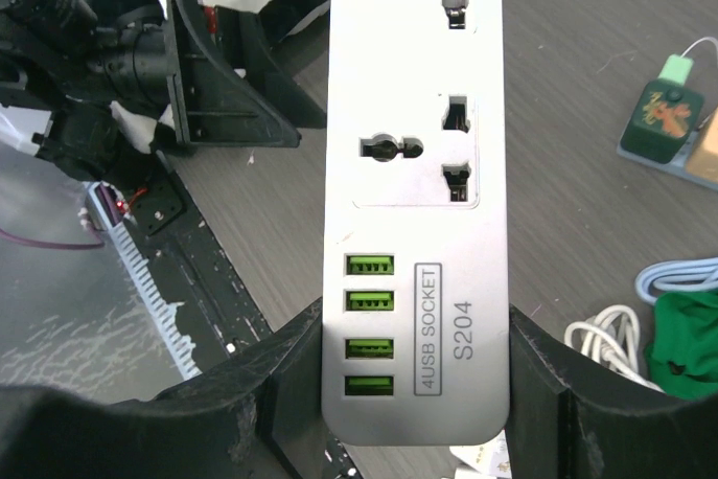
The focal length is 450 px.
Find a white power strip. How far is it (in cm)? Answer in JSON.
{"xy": [415, 311], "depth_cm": 12.1}
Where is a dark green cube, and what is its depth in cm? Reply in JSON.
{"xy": [671, 104], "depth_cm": 44.0}
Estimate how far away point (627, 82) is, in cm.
54.5
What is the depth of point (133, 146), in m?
0.603
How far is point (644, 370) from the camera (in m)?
0.463
